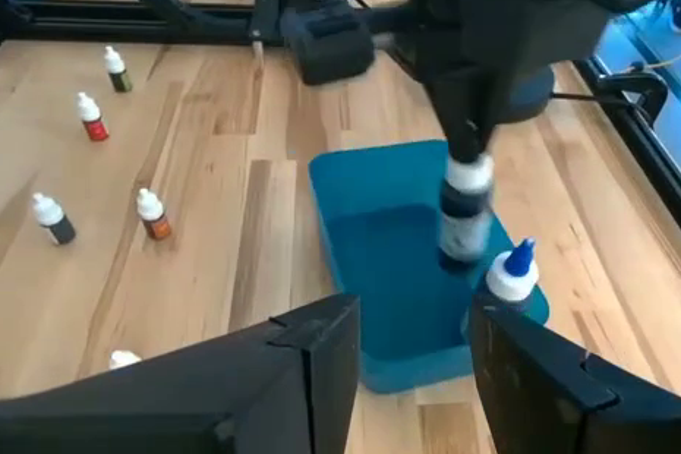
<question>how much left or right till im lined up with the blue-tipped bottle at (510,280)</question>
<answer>right by 68 millimetres</answer>
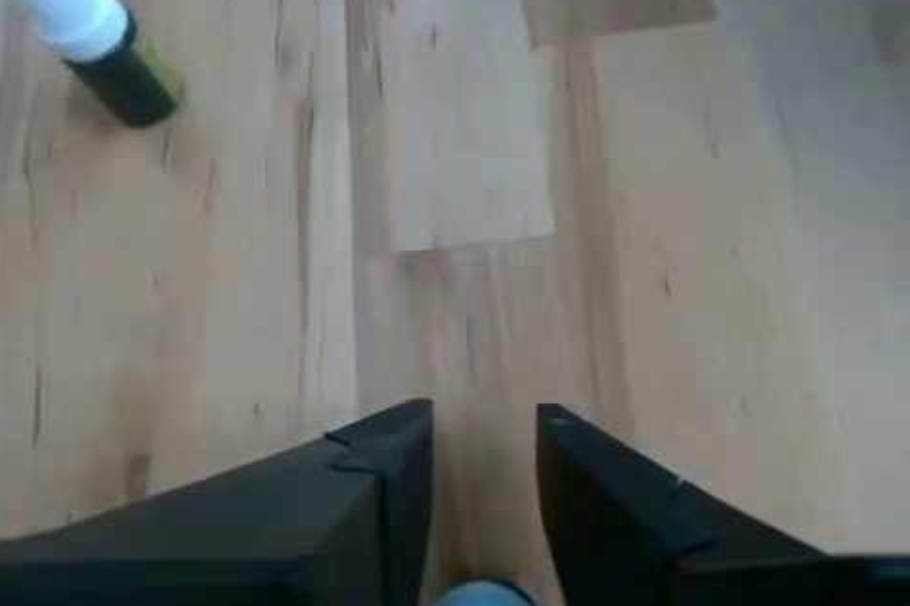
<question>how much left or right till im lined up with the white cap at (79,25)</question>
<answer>left by 83 millimetres</answer>
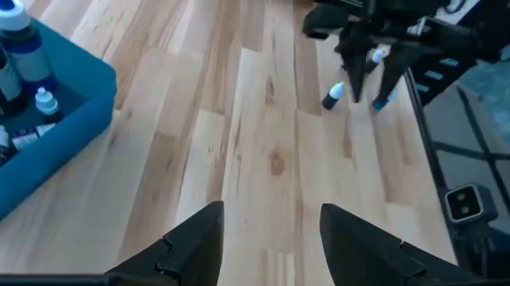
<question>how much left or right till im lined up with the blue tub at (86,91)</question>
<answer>left by 195 millimetres</answer>
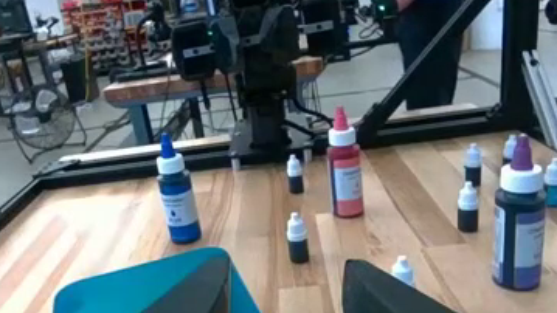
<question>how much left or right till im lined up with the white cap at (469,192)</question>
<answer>right by 200 millimetres</answer>
